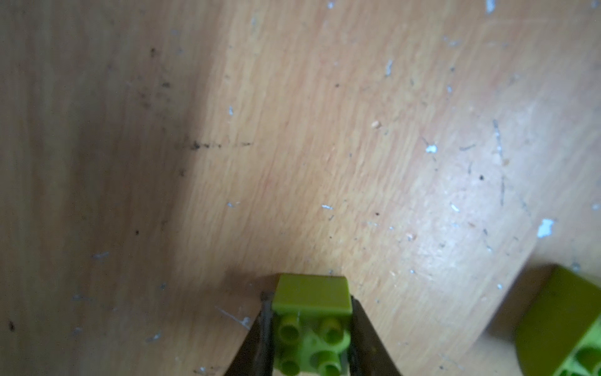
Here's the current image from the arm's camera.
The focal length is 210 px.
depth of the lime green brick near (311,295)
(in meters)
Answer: 0.085m.
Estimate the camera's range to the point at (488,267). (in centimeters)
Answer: 9.2cm.
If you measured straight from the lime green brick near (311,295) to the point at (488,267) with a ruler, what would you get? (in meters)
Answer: 0.078m.
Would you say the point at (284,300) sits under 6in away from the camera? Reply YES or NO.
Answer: YES.
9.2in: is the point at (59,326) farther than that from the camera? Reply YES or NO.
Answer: NO.
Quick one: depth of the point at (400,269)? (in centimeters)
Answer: 9.5cm.
